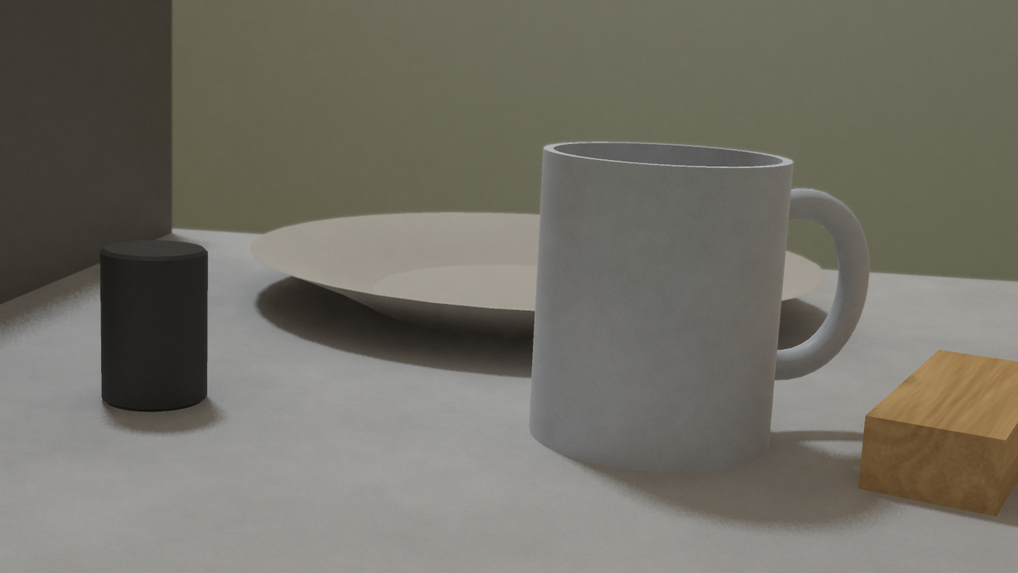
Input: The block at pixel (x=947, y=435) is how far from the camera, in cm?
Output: 37.6
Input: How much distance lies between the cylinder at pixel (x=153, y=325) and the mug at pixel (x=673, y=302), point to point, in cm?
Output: 16.3
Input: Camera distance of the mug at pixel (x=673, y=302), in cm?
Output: 38.7
